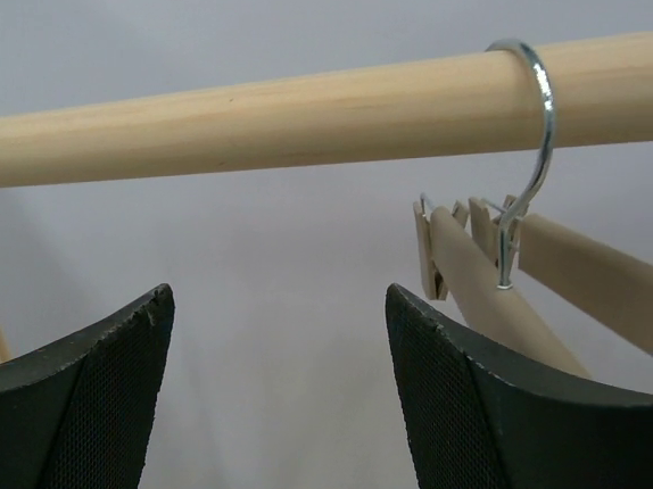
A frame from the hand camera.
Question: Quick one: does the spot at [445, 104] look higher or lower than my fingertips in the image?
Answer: higher

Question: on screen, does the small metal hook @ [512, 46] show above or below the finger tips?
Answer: above

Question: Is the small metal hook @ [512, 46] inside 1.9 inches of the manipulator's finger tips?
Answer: no

